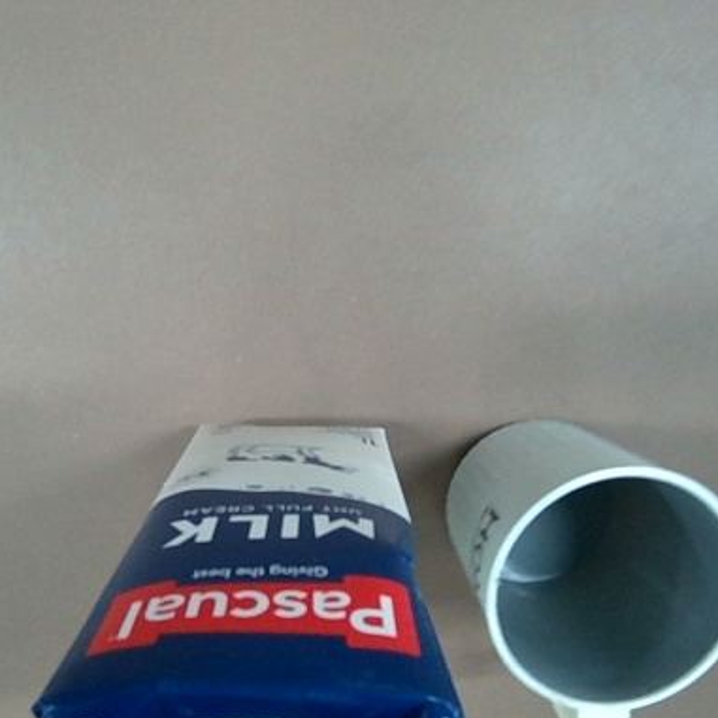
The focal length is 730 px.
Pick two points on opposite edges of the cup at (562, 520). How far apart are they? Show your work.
Real size ~ 11.5 cm
Opposite edges: (491, 434), (694, 679)
Apparent size = sqrt((694 - 491)**2 + (679 - 434)**2) = 318 px
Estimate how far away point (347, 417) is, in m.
0.314
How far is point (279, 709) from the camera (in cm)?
10.8
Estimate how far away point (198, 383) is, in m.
0.312
